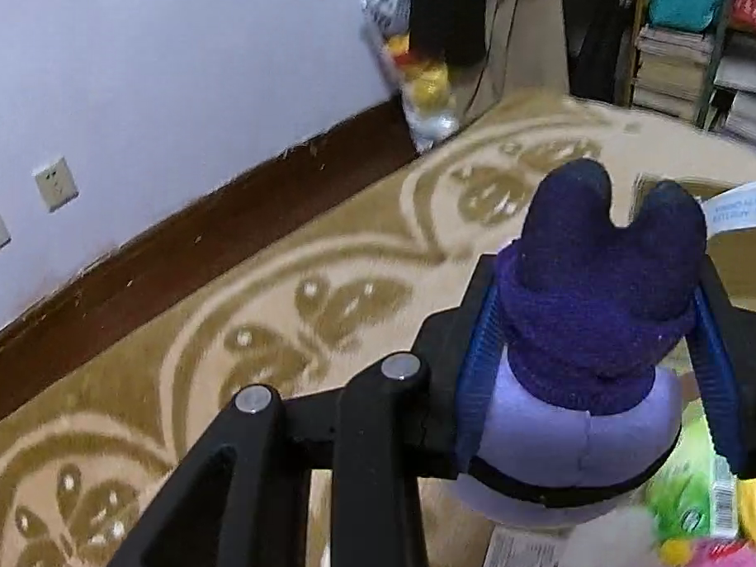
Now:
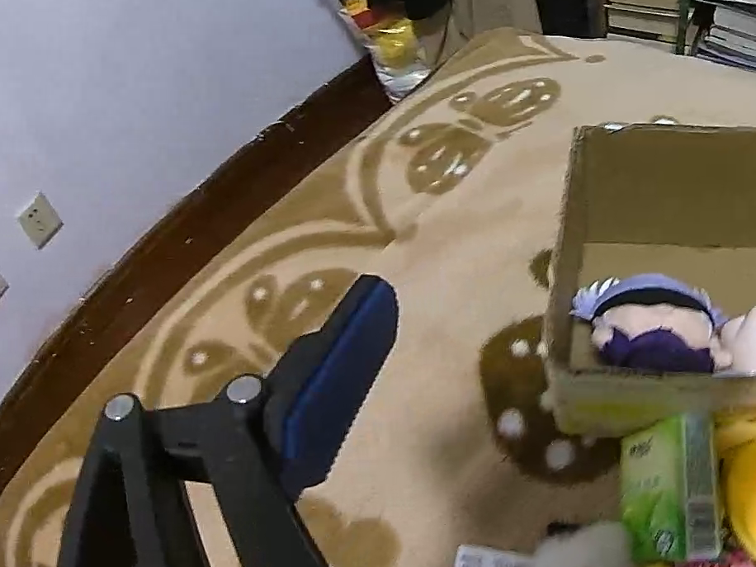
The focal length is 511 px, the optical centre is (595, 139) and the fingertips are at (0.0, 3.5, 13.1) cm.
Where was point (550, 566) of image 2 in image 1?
[581, 545]
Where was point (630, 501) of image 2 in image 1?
[659, 486]
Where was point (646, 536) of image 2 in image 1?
[674, 516]
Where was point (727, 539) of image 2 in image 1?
[740, 523]
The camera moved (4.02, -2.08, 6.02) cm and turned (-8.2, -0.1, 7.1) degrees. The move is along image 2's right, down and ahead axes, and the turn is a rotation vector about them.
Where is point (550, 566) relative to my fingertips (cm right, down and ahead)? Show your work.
Match in image 1: (581, 545)
Lens distortion: too large to triangulate
Depth ≈ 16.6 cm
Right of the camera ≈ -2.0 cm
Down from the camera ≈ 19.0 cm
From the fingertips = (right, down, depth) − fingertips = (-2.0, 19.0, 16.6) − (0.0, 3.5, 13.1) = (-2.0, 15.5, 3.5) cm
Between the fingers? no
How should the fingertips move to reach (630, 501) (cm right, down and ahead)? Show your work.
Match in image 1: (659, 486)
Lens distortion: noticeable, but triangulation still works here
Without the rotation = (659, 486) rotated by (8.2, 0.1, -7.1) degrees = (690, 379)
Shift in y = 379 − 501 = -122 px
Pixels from centre = 379 − 139 = 240 px
Depth = (focal length × move down − pixels from centre × move ahead) ÷ shift = (511 × (-2.08) − 240 × 6.02) ÷ (-122) = (-1062.88 − 1444.8) ÷ (-122) = -2507.68 ÷ (-122) = 20.6 cm
Right of the camera ≈ 1.7 cm
Down from the camera ≈ 18.0 cm
From the fingertips = (right, down, depth) − fingertips = (1.7, 18.0, 20.6) − (0.0, 3.5, 13.1) = (1.7, 14.5, 7.5) cm
Between the fingers? no
